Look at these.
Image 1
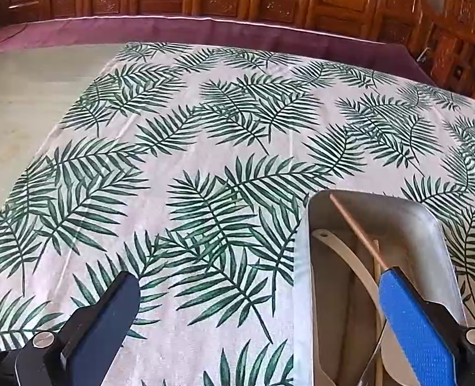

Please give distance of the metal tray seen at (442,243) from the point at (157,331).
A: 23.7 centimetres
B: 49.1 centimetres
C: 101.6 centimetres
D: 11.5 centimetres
A

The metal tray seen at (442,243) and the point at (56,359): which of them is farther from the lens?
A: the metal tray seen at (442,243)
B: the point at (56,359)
A

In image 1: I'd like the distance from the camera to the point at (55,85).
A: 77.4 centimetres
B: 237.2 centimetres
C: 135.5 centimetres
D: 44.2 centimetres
D

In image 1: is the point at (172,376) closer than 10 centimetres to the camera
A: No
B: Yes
A

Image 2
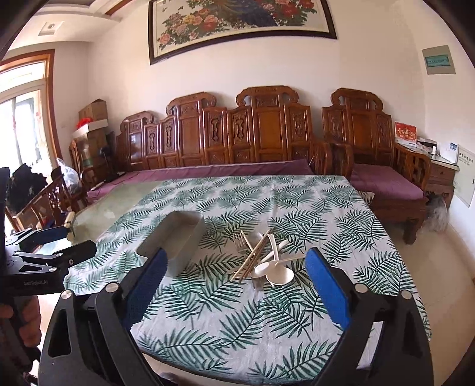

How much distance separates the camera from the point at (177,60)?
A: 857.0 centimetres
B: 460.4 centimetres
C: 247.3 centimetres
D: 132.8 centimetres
D

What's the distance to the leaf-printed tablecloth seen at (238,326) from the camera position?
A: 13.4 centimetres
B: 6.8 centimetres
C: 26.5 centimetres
C

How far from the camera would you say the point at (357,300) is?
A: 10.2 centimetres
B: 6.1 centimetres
B

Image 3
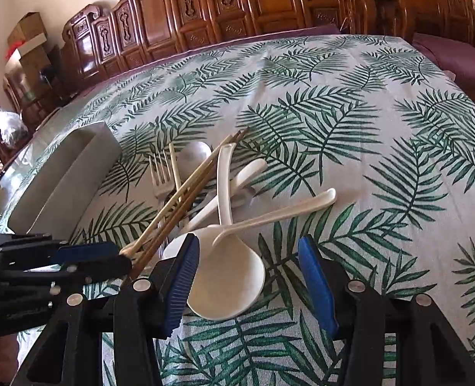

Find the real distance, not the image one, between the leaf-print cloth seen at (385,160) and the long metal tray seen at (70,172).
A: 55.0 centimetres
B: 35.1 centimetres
B

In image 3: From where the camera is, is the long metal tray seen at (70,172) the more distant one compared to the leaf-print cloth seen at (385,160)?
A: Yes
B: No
A

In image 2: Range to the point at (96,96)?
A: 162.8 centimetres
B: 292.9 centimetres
A

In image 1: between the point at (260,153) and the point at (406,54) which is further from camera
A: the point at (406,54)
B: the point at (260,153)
A

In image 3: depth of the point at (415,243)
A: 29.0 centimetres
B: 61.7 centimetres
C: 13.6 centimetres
C

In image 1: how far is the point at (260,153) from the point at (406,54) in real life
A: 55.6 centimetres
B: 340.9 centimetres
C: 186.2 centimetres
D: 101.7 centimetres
D

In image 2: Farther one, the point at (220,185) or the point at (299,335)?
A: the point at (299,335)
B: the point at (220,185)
B

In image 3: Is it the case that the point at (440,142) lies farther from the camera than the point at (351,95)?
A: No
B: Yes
A

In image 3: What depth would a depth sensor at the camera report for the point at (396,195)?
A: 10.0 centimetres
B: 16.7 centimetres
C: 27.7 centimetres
B

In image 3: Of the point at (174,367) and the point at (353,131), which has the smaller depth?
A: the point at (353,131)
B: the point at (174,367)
B

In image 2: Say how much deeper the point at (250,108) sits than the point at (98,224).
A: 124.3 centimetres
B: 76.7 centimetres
B

